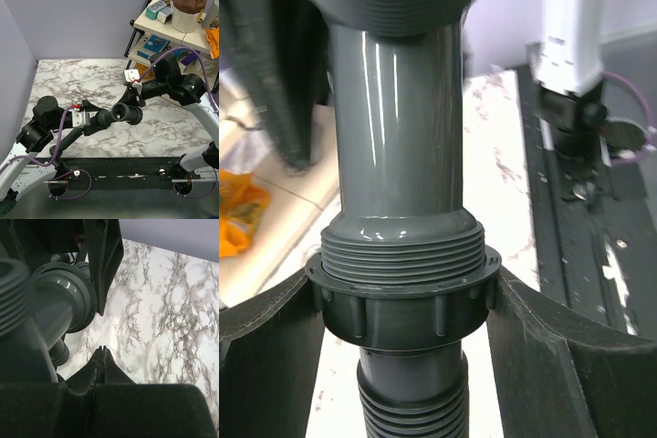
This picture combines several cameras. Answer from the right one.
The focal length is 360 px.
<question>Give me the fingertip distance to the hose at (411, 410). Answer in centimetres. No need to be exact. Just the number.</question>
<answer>5</answer>
